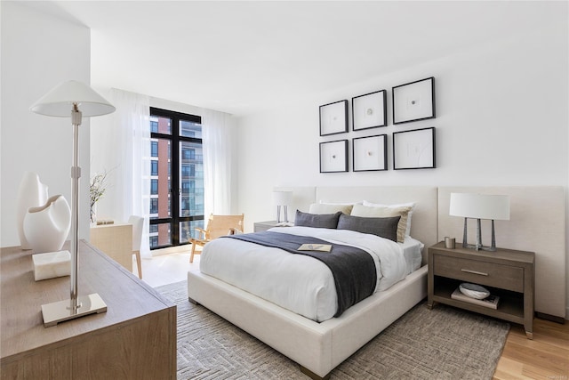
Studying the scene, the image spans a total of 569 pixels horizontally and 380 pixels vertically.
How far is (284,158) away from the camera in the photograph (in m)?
4.86

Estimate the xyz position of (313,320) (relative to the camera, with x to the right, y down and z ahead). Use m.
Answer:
(0.19, 0.84, 1.81)

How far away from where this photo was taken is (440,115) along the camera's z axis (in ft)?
10.3

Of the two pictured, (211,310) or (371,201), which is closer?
(211,310)

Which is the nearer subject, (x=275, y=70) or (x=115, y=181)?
(x=275, y=70)

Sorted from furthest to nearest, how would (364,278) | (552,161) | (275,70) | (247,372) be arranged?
(275,70) > (552,161) > (364,278) > (247,372)

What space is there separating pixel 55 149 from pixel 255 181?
3.28 m

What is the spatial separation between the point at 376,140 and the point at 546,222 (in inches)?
73.1

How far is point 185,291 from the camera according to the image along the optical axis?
318 cm

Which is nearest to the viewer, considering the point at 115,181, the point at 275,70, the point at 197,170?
the point at 275,70

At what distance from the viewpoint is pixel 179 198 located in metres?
5.06

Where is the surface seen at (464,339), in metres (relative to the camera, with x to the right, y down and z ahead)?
(1.38, 1.14, 2.15)

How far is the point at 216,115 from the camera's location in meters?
5.34

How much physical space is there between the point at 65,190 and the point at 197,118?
307cm

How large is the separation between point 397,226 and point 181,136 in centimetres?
398

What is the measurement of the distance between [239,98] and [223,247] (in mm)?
2776

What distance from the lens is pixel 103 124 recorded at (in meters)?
4.14

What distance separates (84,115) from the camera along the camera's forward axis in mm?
1171

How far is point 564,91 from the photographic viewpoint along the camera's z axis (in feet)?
8.11

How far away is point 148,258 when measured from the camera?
4.45 metres

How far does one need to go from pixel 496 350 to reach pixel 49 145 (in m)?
3.93

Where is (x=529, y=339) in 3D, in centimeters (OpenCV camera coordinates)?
(189, 115, 217)
